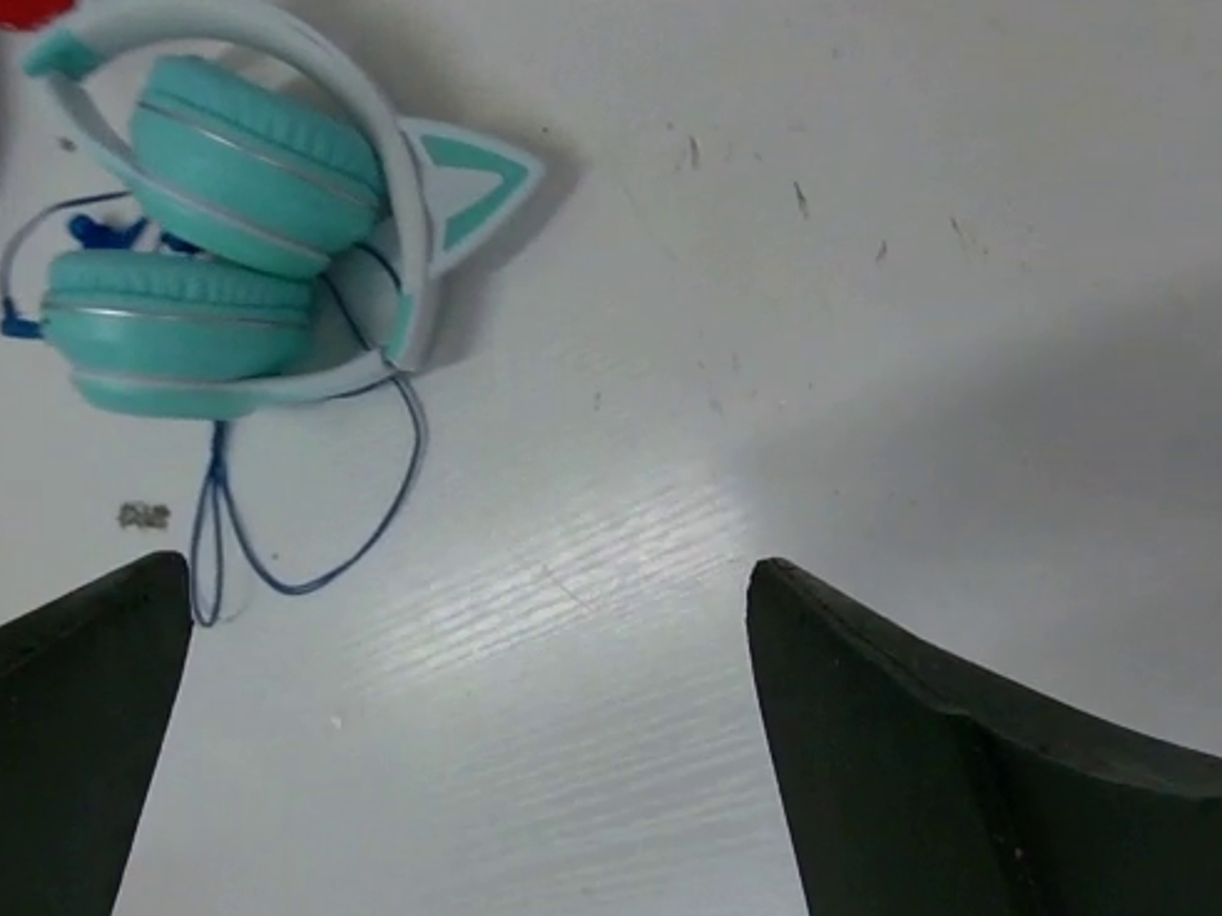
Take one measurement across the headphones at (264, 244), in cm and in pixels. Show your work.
Real span ~ 16.9 cm
Endpoints: (25, 62), (421, 363)
Span in the image = sqrt((421 - 25)**2 + (363 - 62)**2) = 497 px
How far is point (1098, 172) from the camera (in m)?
0.253
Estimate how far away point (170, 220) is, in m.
0.304
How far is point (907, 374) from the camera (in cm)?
27.5
